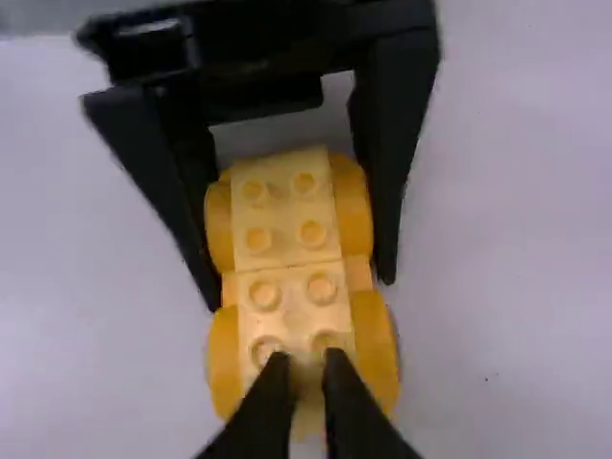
Could you figure out which of the spot at column 243, row 254 and the spot at column 488, row 329 is farther away?
=> the spot at column 488, row 329
please estimate depth for the spot at column 457, row 252
Use m.
=> 0.148 m
For this image, determine the depth of the spot at column 344, row 245. Use m.
=> 0.116 m
Distance of the spot at column 238, row 273 from the lens? Use m.
=> 0.112 m
Give the depth of the spot at column 382, row 240 relative to the camera. Use m.
=> 0.126 m
